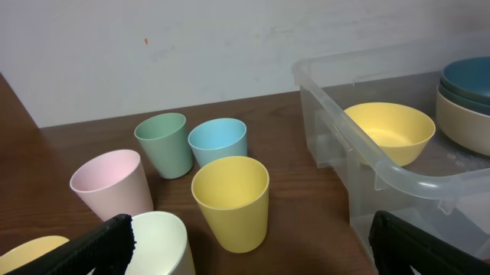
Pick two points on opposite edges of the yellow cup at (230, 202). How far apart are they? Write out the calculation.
Physical span ≈ 10.0 cm
Endpoints: (230, 156), (230, 250)
Apparent span = 250 - 156 = 94 px
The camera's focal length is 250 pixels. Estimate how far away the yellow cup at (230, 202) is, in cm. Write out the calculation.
Depth = focal length × physical span / apparent span = 250 × 10.0 / 94 = 26.6 cm
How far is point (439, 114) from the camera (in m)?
0.342
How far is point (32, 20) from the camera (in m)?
0.503
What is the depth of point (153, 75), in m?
0.566
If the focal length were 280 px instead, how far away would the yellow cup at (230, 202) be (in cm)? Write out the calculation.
Depth = focal length × physical span / apparent span = 280 × 10.0 / 94 = 29.8 cm
